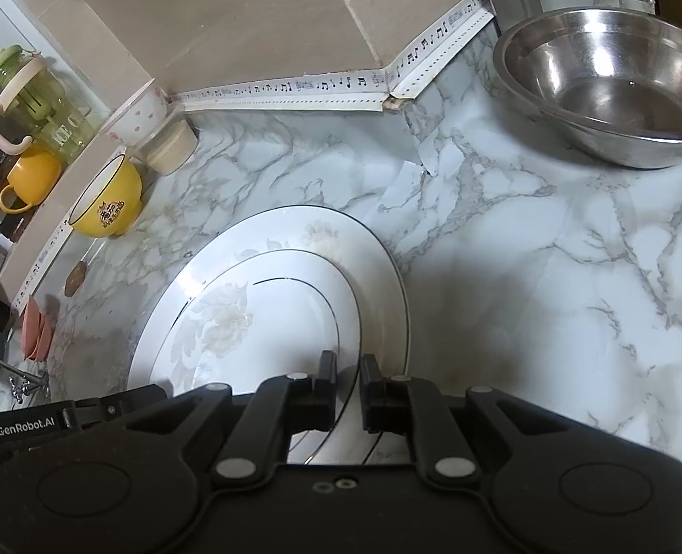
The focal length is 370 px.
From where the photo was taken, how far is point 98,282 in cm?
44.3

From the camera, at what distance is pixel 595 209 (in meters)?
0.18

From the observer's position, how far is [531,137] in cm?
22.7

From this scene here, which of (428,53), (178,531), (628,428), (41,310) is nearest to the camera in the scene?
(178,531)

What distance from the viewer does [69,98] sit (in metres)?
0.45

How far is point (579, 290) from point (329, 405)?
0.14m

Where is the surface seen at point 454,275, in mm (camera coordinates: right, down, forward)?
(63, -1, 203)

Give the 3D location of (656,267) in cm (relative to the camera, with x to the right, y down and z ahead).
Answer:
(16.6, -0.5, 14.3)

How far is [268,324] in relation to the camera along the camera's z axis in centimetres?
20.2

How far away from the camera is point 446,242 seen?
8.52 inches

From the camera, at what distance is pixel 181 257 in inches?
13.87

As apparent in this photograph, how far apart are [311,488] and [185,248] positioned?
346 mm

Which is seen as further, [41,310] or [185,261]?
[41,310]

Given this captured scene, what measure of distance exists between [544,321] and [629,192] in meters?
0.10

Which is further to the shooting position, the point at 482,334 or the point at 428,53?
the point at 428,53

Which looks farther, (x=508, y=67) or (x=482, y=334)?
(x=508, y=67)

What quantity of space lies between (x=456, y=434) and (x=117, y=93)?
0.66 meters

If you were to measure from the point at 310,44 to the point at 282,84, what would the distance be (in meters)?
0.08

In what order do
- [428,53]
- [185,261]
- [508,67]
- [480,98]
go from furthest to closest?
[185,261] > [480,98] > [428,53] > [508,67]

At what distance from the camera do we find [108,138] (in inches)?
19.57

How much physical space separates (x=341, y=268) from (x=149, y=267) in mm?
290

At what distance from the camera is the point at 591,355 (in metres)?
0.14

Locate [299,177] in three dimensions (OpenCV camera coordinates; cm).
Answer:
(-3.8, -8.9, 32.5)
